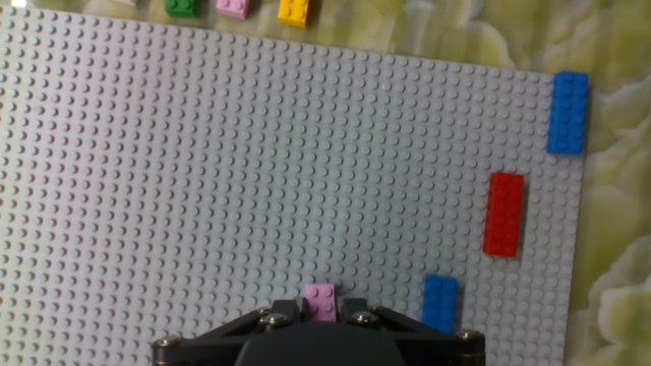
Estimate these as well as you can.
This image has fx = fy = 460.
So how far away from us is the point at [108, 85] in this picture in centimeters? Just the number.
27.0

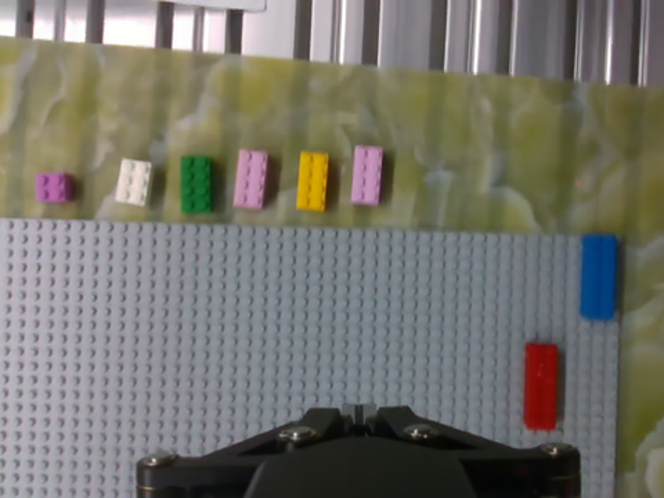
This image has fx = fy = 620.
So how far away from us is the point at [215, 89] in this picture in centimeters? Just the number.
36.9

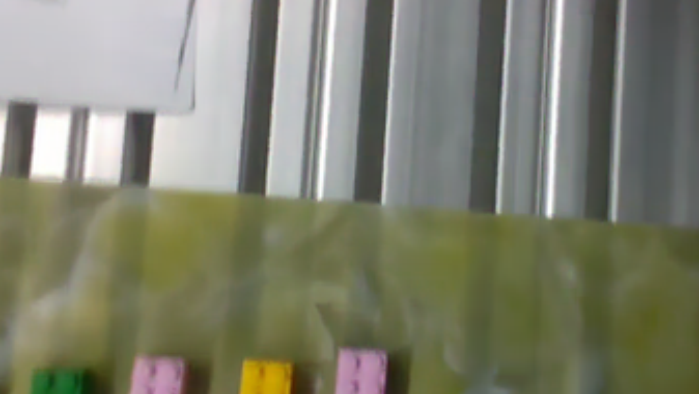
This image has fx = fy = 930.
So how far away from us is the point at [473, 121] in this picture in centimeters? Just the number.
32.5

